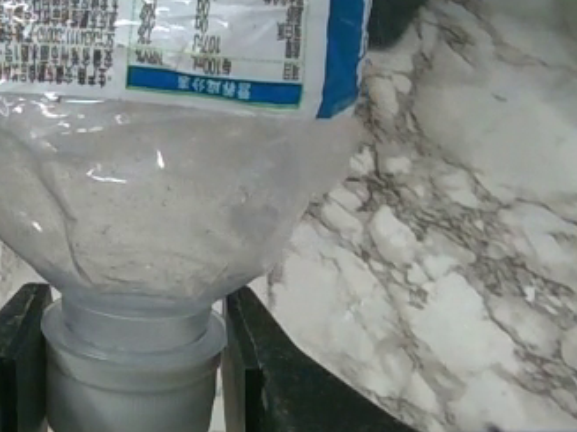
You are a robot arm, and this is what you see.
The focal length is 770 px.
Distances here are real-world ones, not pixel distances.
Length of the straight line joining point (284, 150) and point (60, 126)?

2.8 cm

Roughly how much farther back than point (284, 150) is point (413, 330)?

34.5 cm

At what distance from the camera does point (126, 270) appear?

10.0 cm

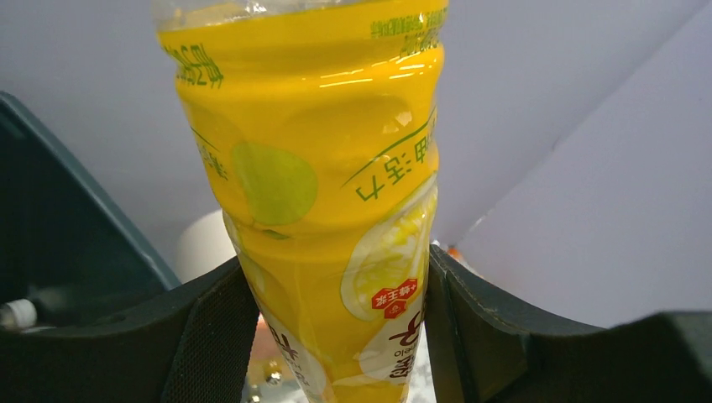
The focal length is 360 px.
Length of the straight line joining point (199, 312) and point (587, 228)?

93.1 cm

Roughly how much farther back than point (128, 223) is point (679, 61)?

44.8 cm

At what distance from the camera does point (269, 183) appear?

7.9 cm

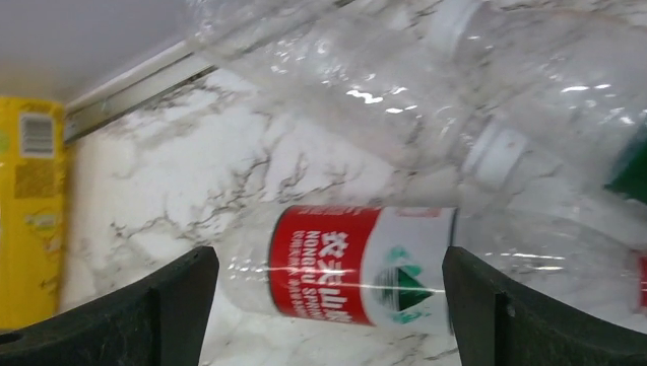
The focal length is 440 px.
Length of the straight line joining point (488, 275) and point (596, 62)?

13.4 cm

Roughly how much farther back than point (538, 351) is point (273, 164)?

22.3 cm

At what distance from the camera does point (522, 120) appear?

20.8 cm

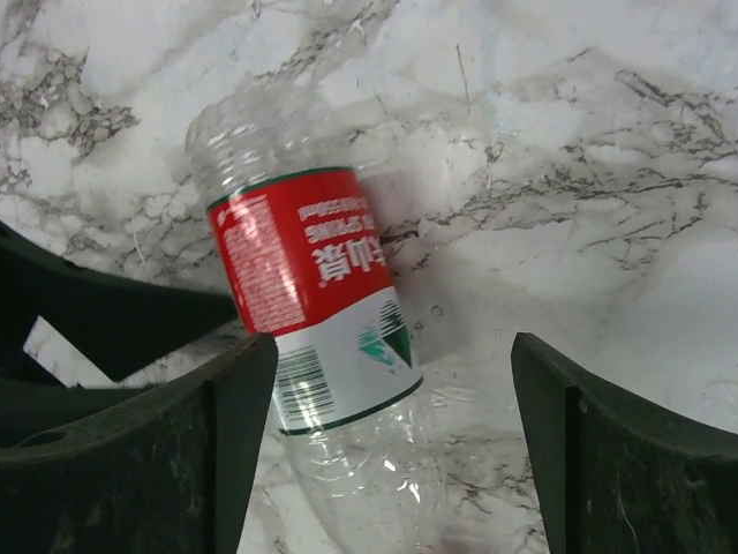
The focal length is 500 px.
Length of the straight line joining point (16, 191) and point (567, 73)?

38.1 cm

Roughly how much farther back than point (189, 433) is point (567, 73)?

8.3 cm

At what distance from the camera does point (474, 214) appear?

20.4 cm

